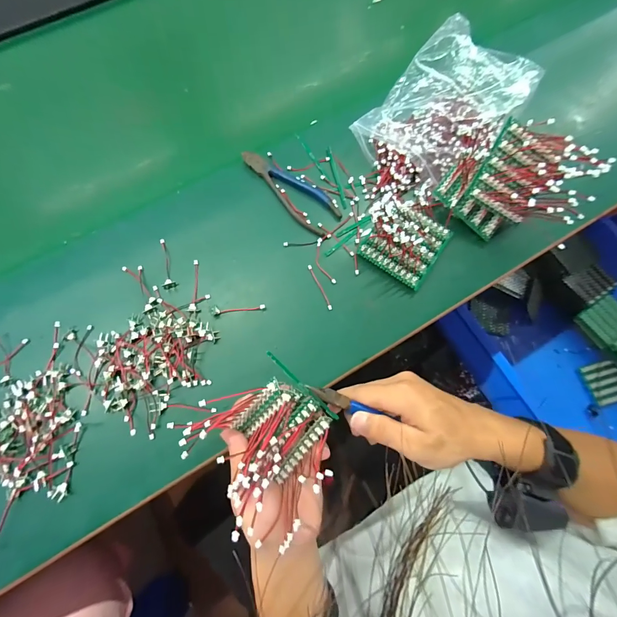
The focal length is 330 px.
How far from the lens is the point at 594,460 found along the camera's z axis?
13.32 inches

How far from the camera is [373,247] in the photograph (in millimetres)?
378

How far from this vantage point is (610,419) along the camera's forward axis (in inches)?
29.95

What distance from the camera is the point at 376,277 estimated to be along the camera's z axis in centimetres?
38.3

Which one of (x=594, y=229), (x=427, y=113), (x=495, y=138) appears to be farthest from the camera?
(x=594, y=229)

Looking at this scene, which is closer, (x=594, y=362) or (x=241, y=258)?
(x=241, y=258)

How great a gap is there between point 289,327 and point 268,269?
74 millimetres

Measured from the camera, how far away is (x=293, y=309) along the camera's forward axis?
375mm

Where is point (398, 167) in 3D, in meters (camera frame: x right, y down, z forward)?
(0.109, -0.172, 0.399)

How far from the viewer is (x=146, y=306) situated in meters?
0.36

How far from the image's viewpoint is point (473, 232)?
39.1 cm

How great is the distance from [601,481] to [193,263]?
484mm

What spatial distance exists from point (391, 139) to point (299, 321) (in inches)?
10.05

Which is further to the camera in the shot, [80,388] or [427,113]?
[427,113]

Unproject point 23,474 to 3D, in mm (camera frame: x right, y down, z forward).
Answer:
(-279, 162, 326)

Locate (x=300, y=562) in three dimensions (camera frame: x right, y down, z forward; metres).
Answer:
(-0.007, 0.216, 0.287)

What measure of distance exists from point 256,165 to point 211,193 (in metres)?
0.07

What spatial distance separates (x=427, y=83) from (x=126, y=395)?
0.53 m

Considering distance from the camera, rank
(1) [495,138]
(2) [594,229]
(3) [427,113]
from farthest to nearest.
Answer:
1. (2) [594,229]
2. (3) [427,113]
3. (1) [495,138]

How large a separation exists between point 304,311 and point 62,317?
273 millimetres

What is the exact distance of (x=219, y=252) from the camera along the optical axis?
39.5 cm

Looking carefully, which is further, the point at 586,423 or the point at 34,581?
the point at 586,423

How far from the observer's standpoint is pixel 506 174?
362 mm
